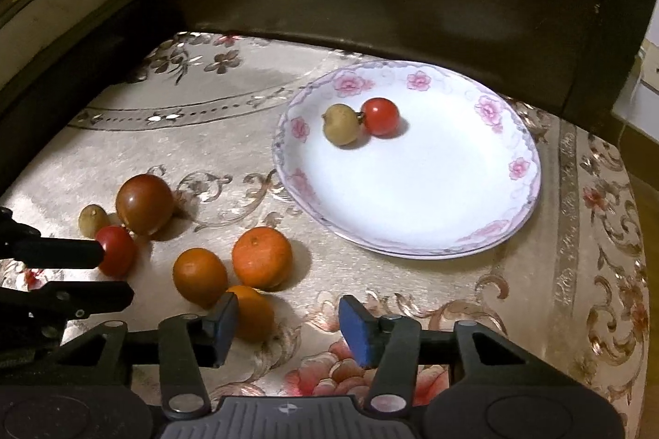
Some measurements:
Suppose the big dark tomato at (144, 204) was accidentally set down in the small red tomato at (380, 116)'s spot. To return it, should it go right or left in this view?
Left
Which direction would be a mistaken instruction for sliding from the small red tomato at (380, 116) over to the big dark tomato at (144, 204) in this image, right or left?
Right
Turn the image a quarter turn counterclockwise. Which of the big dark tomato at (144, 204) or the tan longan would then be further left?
The tan longan
